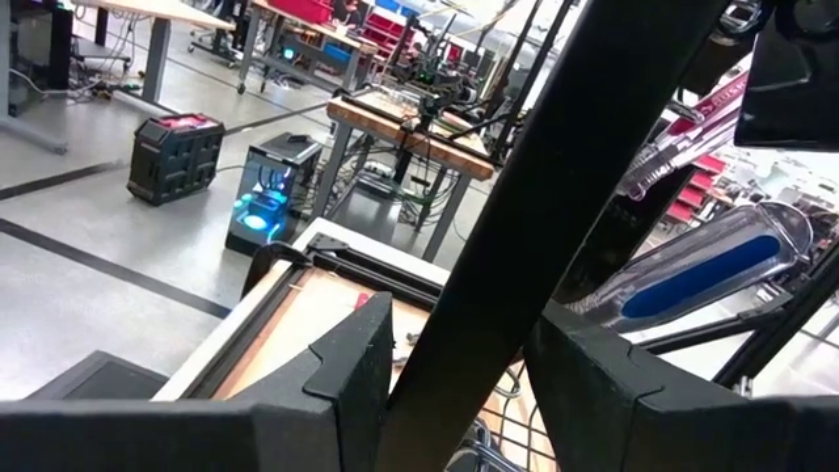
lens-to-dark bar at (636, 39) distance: 2.7 inches
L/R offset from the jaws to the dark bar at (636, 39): right: 1.0 inches
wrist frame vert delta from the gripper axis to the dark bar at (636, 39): up: 2.5 inches
